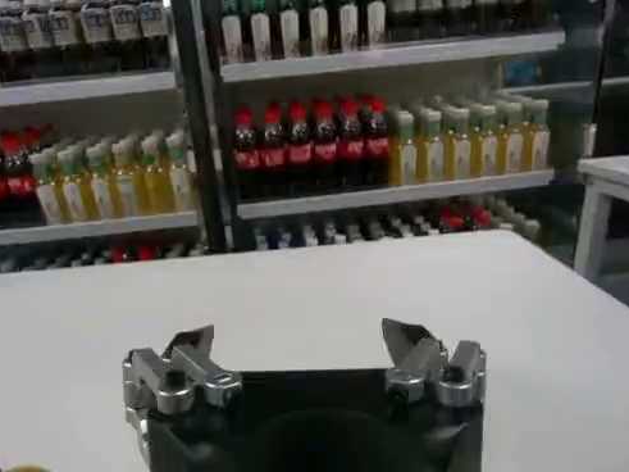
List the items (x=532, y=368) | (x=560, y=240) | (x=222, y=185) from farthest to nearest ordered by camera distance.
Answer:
(x=560, y=240)
(x=222, y=185)
(x=532, y=368)

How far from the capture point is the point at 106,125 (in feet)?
4.342

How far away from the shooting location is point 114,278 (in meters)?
0.596

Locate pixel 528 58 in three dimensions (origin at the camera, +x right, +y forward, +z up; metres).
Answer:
(0.631, 1.293, 0.524)

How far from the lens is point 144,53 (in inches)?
41.96

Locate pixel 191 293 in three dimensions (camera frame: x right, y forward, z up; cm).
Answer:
(-16.1, 54.3, -7.4)

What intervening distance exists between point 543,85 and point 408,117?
16.39 inches

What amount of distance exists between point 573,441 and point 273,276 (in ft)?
1.224

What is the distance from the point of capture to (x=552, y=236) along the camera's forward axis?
1.276 meters

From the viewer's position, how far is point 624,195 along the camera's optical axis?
37.58 inches

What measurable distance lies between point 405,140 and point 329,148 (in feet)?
0.665

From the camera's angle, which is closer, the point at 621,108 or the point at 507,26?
the point at 507,26

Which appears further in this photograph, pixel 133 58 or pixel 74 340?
pixel 133 58

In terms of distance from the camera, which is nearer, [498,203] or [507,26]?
[507,26]

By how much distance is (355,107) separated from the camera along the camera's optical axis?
114.0cm

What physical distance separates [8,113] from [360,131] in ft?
3.609

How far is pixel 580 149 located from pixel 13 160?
4.802 feet

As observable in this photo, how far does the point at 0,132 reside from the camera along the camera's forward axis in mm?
1269

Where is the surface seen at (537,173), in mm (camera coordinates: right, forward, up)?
(607, 1191, 169)

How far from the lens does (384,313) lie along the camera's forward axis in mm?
467

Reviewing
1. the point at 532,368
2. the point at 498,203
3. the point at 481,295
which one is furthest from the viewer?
the point at 498,203

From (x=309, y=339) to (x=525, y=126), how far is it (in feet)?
3.367

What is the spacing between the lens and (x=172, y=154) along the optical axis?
111.3cm
